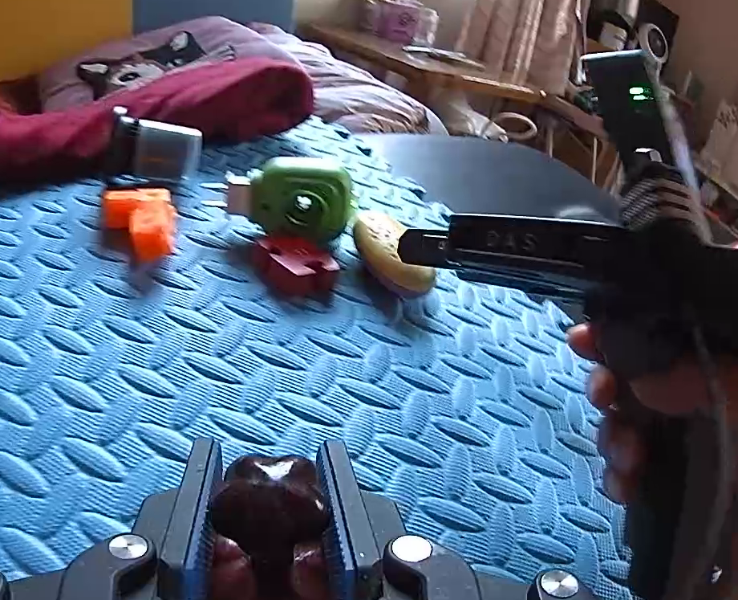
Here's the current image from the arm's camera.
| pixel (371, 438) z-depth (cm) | 21 |
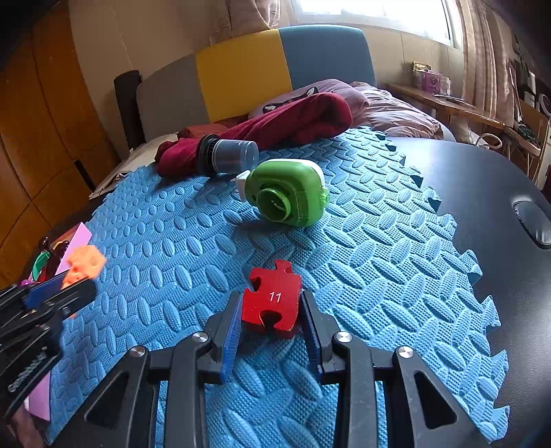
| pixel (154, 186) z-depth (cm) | 31 |
